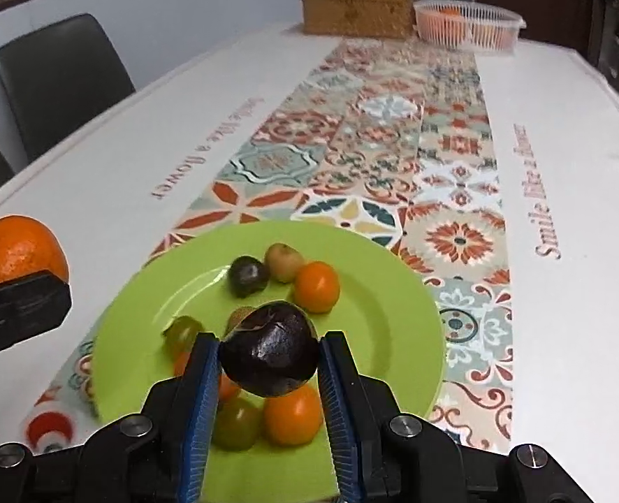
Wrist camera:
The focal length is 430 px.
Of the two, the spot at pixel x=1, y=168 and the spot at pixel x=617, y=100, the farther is the spot at pixel x=1, y=168.
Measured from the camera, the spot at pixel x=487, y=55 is 31.0 inches away.
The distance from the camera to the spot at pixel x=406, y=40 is 34.2 inches.
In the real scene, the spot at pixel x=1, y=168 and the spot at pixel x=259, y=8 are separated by 59.8 inches, point to point.
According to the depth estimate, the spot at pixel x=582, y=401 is 8.8 inches from the camera.
